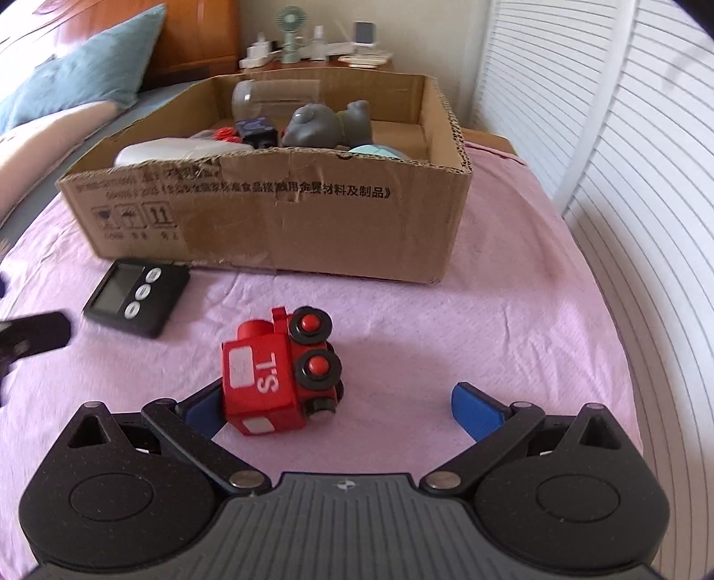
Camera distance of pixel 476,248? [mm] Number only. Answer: 218
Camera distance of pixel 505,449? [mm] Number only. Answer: 65
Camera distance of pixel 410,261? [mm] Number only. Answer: 172
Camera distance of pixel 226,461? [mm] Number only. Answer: 62
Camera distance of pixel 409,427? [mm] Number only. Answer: 142
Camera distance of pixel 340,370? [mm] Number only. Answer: 129
